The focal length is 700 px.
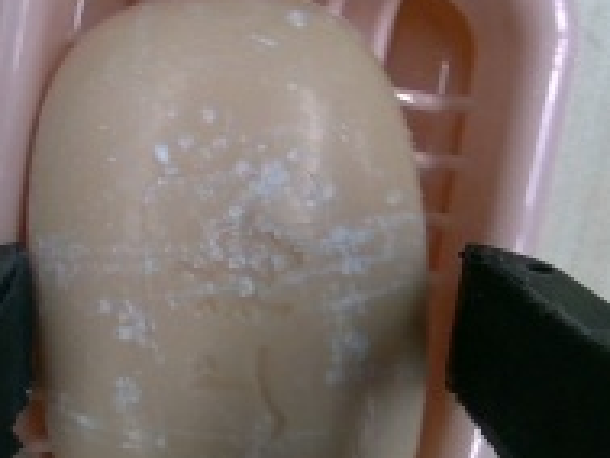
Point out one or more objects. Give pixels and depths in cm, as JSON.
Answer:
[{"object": "pink ribbed dish", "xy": [530, 40], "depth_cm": 11.0}, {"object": "tan soap bar", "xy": [233, 298], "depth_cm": 7.9}]

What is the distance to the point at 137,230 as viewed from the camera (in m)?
0.077

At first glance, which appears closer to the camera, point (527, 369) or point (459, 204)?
point (527, 369)

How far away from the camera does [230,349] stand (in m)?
0.080

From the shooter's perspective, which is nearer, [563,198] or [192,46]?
[192,46]

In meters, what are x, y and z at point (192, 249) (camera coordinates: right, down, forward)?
(-0.013, 0.002, 0.078)

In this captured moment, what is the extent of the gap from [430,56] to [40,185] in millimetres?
71

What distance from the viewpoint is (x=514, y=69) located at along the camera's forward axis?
0.111m

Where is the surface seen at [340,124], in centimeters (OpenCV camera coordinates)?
(0.4, -1.2, 8.1)

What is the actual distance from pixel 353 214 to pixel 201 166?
0.71 inches

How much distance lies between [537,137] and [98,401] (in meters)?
0.074

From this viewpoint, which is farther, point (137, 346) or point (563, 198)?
point (563, 198)

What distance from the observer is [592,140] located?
0.486ft

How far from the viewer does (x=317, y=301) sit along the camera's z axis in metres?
0.081

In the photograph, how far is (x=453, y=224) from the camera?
0.387ft

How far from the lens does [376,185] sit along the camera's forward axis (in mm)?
83

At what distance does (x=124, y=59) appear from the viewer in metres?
0.079
